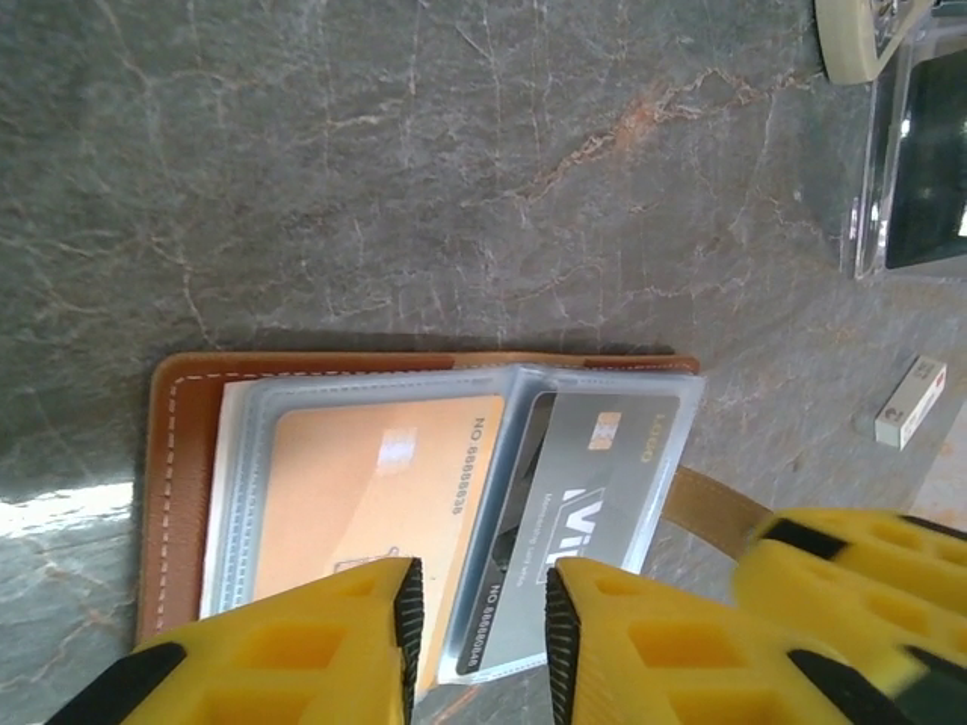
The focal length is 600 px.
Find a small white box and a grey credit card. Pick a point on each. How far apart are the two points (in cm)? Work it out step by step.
Small white box: at (910, 402), depth ~ 36.7 cm
Grey credit card: at (582, 500), depth ~ 16.4 cm
Difference in the image plane ~ 24.2 cm
Depth difference = 36.7 - 16.4 = 20.3 cm
Total distance = sqrt(difference in the image plane**2 + depth difference**2) = sqrt(24.2**2 + 20.3**2) = 31.6 cm
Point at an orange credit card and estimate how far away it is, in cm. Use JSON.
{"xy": [364, 500], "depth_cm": 12.0}
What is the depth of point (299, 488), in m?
0.11
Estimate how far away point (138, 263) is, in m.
0.09
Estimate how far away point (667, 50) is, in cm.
13.9
